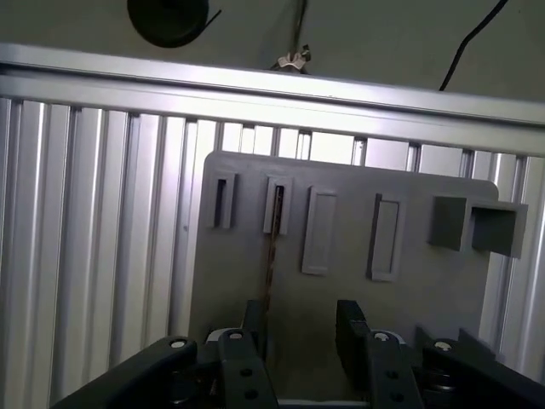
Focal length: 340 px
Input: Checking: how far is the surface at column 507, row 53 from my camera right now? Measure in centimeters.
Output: Depth: 103.3 centimeters.
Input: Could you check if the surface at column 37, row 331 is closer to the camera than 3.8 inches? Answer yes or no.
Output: no
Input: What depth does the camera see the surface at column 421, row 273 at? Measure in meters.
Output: Approximately 0.235 meters.
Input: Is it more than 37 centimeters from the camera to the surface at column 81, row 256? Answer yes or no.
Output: no
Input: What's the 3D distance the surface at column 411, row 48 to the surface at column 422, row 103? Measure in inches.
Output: 37.0 inches or so.
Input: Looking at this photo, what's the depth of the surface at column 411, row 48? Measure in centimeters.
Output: 101.9 centimeters from the camera.
